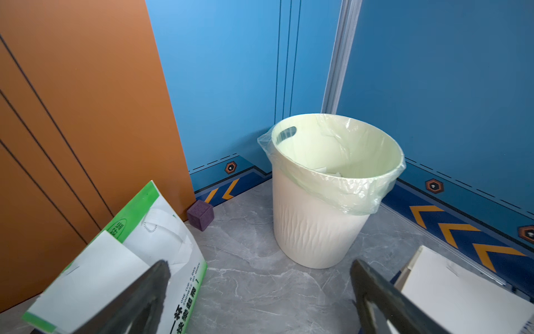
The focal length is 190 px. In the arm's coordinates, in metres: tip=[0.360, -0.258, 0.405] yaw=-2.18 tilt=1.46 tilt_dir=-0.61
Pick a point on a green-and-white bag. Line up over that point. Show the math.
Green-and-white bag: at (178, 277)
Spot straight below the gripper: below the picture
Error right in the picture ≈ -0.154 m
Error up in the picture ≈ 0.138 m
Picture right, in the arm's axes = (cos(yaw), sin(yaw)) = (cos(-2.18), sin(-2.18)) = (-0.572, -0.820)
Picture up, in the arm's axes = (-sin(yaw), cos(yaw)) = (0.820, -0.572)
Move = error right * picture right + error up * picture up = -0.154 * (-0.572, -0.820) + 0.138 * (0.820, -0.572) = (0.201, 0.047) m
Target = tip + move = (0.360, -0.258) + (0.201, 0.047) = (0.561, -0.211) m
Distance to move = sqrt(0.201^2 + 0.047^2) = 0.206 m
Lined up to begin with (within 0.02 m)? 0.206 >= 0.02, so no
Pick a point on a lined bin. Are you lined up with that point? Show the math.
Lined bin: at (317, 220)
Spot straight below the gripper: below the picture
Error right in the picture ≈ 0.116 m
Error up in the picture ≈ 0.201 m
Picture right, in the arm's axes = (cos(yaw), sin(yaw)) = (cos(-2.18), sin(-2.18)) = (-0.572, -0.820)
Picture up, in the arm's axes = (-sin(yaw), cos(yaw)) = (0.820, -0.572)
Move = error right * picture right + error up * picture up = 0.116 * (-0.572, -0.820) + 0.201 * (0.820, -0.572) = (0.098, -0.210) m
Target = tip + move = (0.360, -0.258) + (0.098, -0.210) = (0.458, -0.468) m
Distance to move = sqrt(0.098^2 + (-0.210)^2) = 0.232 m
Lined up (within 0.02 m)? 0.232 >= 0.02, so no
